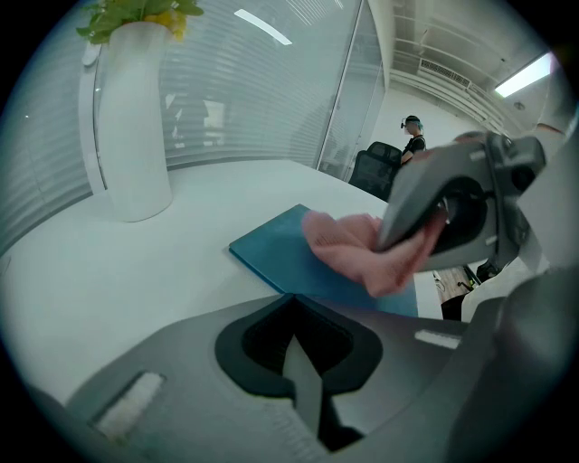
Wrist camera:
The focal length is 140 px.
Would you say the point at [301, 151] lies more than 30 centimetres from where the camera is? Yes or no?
Yes
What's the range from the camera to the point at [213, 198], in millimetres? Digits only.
215
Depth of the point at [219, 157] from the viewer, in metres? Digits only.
0.387
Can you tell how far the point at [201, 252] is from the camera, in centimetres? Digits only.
13.2
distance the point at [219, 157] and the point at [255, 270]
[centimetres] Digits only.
42.5
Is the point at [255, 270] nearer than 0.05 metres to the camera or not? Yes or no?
No
